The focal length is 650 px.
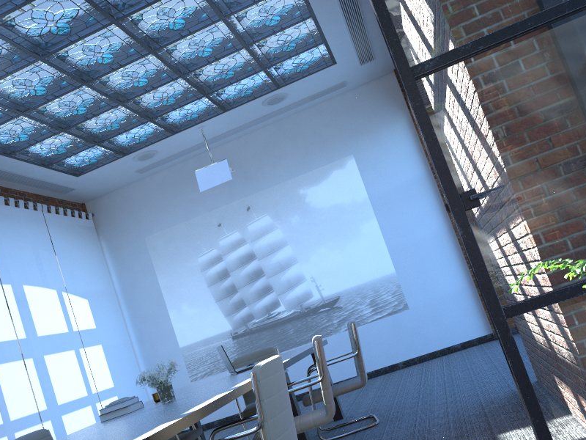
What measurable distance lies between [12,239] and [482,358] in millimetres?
5860

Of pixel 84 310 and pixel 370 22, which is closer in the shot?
pixel 370 22

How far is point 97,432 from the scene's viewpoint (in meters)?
3.93

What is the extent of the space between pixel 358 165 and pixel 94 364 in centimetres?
464

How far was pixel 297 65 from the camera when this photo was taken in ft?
26.4

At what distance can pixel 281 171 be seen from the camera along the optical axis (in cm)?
971

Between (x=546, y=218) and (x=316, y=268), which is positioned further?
(x=316, y=268)

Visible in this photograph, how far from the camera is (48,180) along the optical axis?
875cm

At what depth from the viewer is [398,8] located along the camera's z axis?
224 cm

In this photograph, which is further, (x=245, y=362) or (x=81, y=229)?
(x=81, y=229)

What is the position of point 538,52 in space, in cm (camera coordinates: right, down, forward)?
(77, -53, 213)

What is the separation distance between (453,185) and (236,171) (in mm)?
7892

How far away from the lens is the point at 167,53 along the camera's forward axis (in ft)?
21.5

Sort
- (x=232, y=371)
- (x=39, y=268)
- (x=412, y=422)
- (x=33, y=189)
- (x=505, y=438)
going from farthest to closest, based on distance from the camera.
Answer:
(x=33, y=189), (x=39, y=268), (x=232, y=371), (x=412, y=422), (x=505, y=438)

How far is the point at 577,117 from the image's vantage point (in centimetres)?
209

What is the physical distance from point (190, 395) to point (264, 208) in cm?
532

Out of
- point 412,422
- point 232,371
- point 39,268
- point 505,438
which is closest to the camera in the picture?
point 505,438

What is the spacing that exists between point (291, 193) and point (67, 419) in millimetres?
4397

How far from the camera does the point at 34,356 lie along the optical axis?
7.49 m

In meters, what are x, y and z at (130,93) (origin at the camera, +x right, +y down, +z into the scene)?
(-1.79, -1.38, 7.13)

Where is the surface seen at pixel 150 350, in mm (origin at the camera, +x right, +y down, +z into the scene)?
(-2215, 2020, 9900)

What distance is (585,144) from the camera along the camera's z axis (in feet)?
6.81

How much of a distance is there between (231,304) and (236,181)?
1860mm
